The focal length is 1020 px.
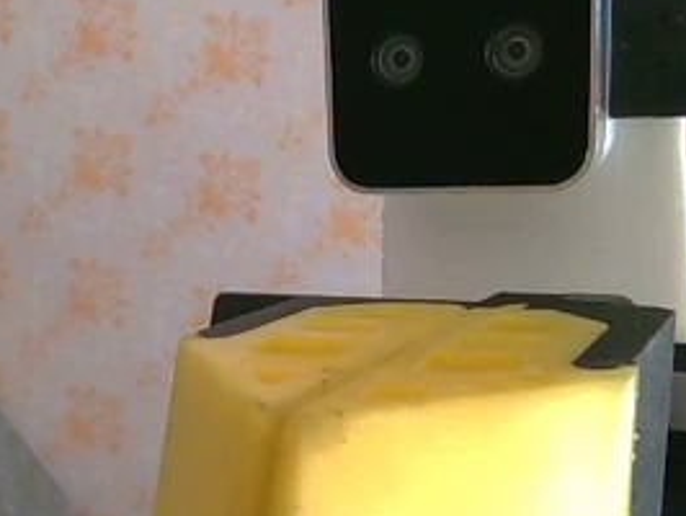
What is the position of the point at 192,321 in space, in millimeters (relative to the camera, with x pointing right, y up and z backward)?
(-108, -45, -716)

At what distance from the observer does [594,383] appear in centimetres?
9.6

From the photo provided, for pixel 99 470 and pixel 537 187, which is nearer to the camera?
pixel 537 187

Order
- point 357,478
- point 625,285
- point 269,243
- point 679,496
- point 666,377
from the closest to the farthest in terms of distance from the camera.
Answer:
point 357,478 → point 666,377 → point 679,496 → point 625,285 → point 269,243

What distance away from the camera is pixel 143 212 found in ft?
2.347

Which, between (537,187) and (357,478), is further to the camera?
(537,187)

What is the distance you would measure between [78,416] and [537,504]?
2.240 feet

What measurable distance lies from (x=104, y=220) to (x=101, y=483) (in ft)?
0.641

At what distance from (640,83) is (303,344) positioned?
81 millimetres

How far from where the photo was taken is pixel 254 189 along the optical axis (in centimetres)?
70.6

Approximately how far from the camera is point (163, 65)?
2.323 feet

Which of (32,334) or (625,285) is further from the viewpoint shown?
(32,334)

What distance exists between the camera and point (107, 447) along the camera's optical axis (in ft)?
2.391

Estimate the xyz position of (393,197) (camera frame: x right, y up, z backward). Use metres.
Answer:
(0.008, 0.010, -0.182)

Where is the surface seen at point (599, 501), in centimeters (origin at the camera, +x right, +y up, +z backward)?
(2.3, -2.2, -9.3)

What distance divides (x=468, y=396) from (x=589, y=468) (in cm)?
1.4

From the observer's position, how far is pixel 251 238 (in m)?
0.708

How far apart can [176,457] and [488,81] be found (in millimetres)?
84

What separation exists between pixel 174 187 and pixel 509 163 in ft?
1.875

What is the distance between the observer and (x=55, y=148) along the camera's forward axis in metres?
0.721

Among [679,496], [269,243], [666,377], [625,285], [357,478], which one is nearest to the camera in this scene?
[357,478]

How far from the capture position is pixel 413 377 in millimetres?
95

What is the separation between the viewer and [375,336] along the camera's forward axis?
0.381 feet
